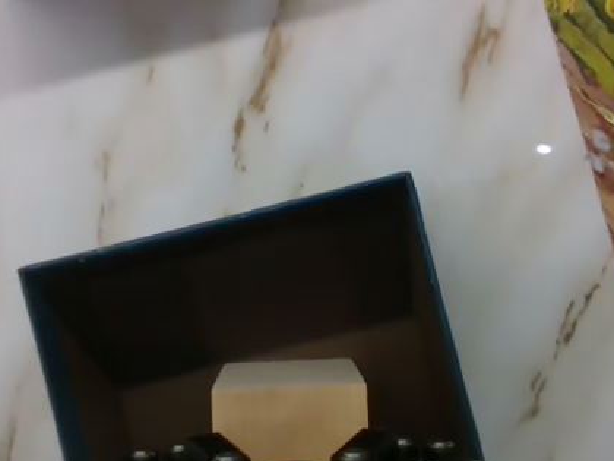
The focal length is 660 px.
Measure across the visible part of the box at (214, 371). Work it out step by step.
True size ≈ 14.5 cm
Opposite edges: (54, 412), (445, 314)
Apparent size = √((445 - 54)² + (412 - 314)²) = 403 px
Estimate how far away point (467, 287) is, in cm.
31.0
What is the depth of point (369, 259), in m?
0.31
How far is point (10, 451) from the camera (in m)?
0.31
